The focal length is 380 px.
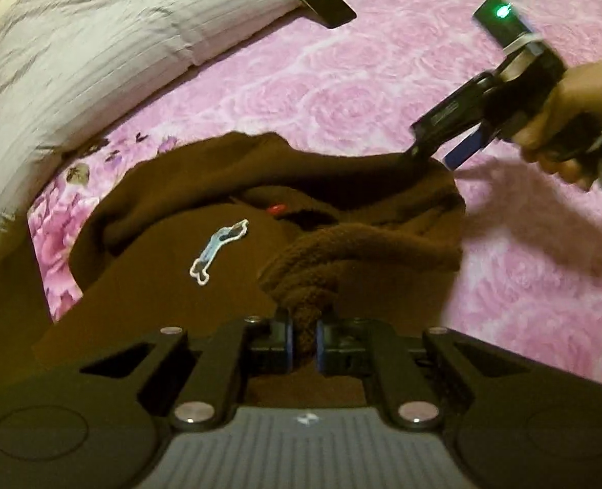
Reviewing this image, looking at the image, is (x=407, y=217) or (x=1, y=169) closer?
(x=407, y=217)

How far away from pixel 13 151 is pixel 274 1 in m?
0.57

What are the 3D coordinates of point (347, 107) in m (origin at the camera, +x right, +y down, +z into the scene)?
(0.062, -0.184, 0.490)

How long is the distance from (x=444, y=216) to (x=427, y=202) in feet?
0.07

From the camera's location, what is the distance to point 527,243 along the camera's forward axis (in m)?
0.33

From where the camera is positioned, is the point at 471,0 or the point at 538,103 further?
the point at 471,0

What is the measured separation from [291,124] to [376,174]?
0.704 ft

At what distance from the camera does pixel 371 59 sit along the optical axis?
1.809ft

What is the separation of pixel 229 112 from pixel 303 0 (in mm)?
321

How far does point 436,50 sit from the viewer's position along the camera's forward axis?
21.28 inches

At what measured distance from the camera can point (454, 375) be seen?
7.4 centimetres

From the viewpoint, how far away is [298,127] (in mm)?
485

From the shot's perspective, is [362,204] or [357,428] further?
[362,204]

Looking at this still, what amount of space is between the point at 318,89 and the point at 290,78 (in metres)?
0.06

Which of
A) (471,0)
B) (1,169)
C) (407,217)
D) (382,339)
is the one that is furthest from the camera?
(471,0)

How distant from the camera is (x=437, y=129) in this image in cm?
28.1

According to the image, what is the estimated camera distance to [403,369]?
7.7 cm

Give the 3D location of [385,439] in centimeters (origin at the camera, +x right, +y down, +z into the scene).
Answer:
(1.4, 3.3, 5.7)

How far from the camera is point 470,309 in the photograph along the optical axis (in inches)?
11.91

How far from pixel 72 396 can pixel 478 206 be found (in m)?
0.38

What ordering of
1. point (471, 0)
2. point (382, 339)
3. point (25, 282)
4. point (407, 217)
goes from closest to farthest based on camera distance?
point (382, 339) < point (407, 217) < point (471, 0) < point (25, 282)

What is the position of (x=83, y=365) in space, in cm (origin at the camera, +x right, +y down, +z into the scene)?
(-4.9, 2.9, 7.5)

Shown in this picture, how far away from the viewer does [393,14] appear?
641 mm
